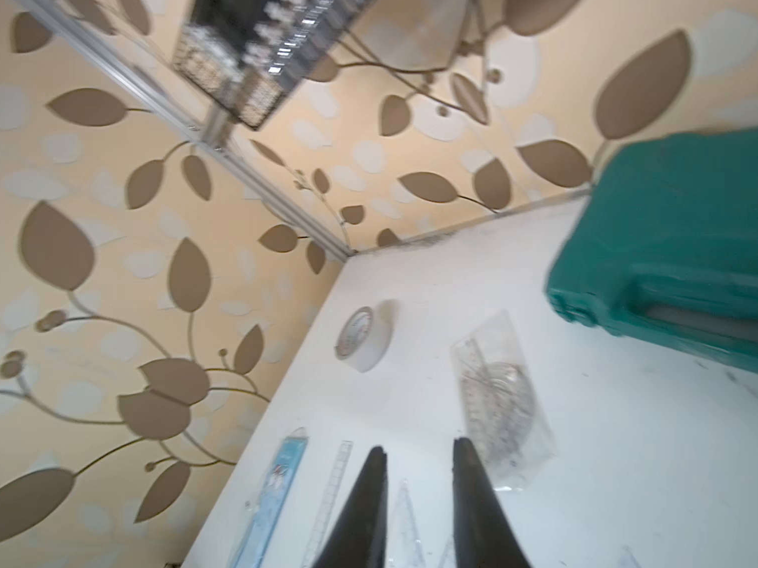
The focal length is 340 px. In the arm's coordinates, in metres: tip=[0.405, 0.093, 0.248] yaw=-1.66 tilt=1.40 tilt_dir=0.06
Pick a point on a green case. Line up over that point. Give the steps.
Green case: at (722, 253)
Where the gripper would land: below the image
Error right in the image ≈ 0.139 m
Error up in the image ≈ 0.154 m
Image right, in the arm's axes = (cos(yaw), sin(yaw)) = (cos(-1.66), sin(-1.66)) = (-0.089, -0.996)
Image up, in the arm's axes = (-sin(yaw), cos(yaw)) = (0.996, -0.089)
Move = error right · image right + error up · image up = 0.139 · (-0.089, -0.996) + 0.154 · (0.996, -0.089) = (0.141, -0.152) m
New position = tip + move = (0.405, 0.093) + (0.141, -0.152) = (0.546, -0.059) m
Distance to move = √(0.141² + (-0.152)²) = 0.207 m
Lined up to begin with (within 0.02 m)? 0.207 ≥ 0.02, so no
